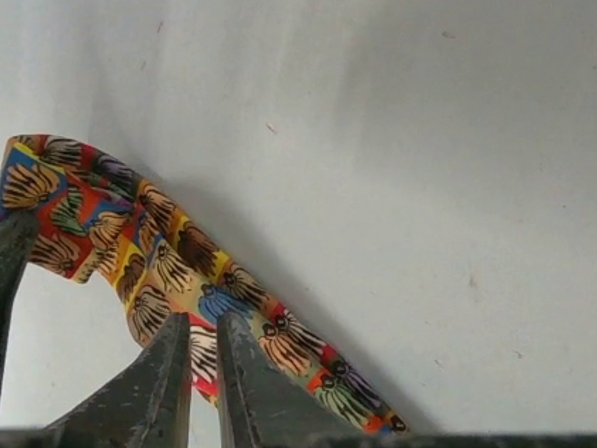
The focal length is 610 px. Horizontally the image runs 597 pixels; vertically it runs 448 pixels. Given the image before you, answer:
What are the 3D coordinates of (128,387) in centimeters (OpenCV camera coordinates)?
(-2.8, 2.7, 9.6)

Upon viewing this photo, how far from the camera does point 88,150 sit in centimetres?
20.5

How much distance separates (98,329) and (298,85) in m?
0.13

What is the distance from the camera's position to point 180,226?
0.662ft

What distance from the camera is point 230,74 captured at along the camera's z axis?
0.19m

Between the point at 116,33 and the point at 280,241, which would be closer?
the point at 280,241

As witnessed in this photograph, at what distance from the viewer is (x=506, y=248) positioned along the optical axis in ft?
0.50

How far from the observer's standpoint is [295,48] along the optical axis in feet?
0.58

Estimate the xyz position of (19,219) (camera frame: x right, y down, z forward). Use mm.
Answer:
(-88, -2, 182)

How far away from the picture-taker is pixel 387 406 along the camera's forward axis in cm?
17.4

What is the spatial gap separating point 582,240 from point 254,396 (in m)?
0.09

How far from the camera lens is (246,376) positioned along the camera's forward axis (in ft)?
0.34

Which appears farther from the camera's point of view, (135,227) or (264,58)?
(135,227)

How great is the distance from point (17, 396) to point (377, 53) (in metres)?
0.24

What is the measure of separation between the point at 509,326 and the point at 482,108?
0.05 meters

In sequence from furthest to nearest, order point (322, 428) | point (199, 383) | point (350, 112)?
point (199, 383)
point (350, 112)
point (322, 428)

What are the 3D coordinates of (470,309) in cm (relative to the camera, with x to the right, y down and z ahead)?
(4.2, 2.2, 16.0)

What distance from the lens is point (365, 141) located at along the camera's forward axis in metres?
0.17

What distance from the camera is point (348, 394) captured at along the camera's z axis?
173 mm

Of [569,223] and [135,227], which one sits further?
[135,227]

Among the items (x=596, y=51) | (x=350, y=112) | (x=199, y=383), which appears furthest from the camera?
(x=199, y=383)

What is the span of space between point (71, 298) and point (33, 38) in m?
0.11

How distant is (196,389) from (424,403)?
0.263 ft
